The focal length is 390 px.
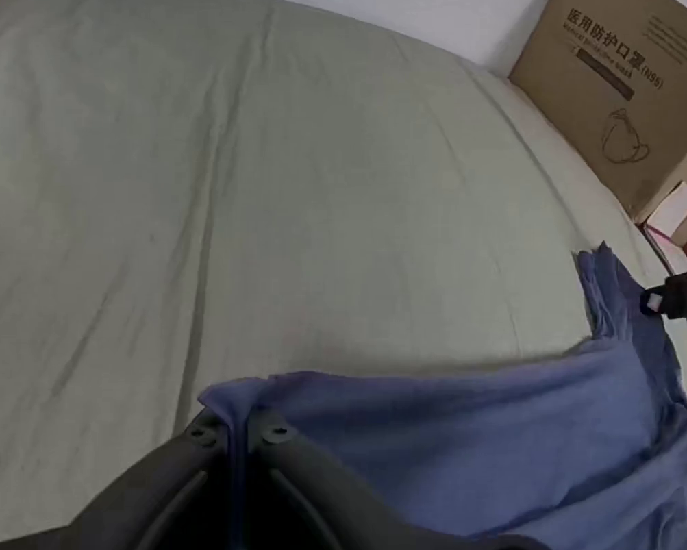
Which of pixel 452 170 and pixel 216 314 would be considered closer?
pixel 216 314

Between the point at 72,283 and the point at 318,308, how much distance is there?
0.504ft

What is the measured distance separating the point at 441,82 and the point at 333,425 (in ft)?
2.277

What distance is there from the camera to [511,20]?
36.55 inches

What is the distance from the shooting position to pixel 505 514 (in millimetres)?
218

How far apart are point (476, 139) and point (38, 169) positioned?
1.850 feet

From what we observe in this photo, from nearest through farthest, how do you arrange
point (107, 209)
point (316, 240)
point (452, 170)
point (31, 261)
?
point (31, 261) < point (107, 209) < point (316, 240) < point (452, 170)

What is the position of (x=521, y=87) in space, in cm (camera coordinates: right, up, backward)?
(57.7, 54.4, -104.9)

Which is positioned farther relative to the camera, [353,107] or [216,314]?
[353,107]

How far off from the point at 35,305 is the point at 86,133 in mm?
172

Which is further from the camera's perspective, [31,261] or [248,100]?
[248,100]

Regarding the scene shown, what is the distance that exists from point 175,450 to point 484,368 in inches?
9.85

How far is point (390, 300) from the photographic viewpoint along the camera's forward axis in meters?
0.283

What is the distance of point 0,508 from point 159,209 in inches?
8.30

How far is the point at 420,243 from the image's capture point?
0.339 m

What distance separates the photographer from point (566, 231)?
50.8cm

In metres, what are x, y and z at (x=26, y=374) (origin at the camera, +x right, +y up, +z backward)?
(-0.154, -0.054, -0.146)

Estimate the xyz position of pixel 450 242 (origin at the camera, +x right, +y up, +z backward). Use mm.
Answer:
(100, 28, -359)

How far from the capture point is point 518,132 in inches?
27.39

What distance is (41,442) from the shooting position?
13.3 cm

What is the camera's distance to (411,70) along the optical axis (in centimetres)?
66.8

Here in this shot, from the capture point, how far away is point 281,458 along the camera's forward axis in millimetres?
82

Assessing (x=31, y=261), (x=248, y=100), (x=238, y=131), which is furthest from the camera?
(x=248, y=100)
